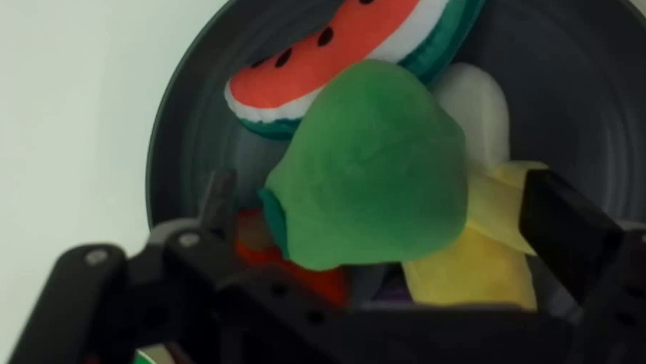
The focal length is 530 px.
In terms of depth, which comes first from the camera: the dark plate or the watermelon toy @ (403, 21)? The watermelon toy is closest.
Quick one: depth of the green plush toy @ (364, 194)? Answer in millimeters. Roughly 161 millimeters.
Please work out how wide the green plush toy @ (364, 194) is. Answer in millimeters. Best guess: 70 millimeters.
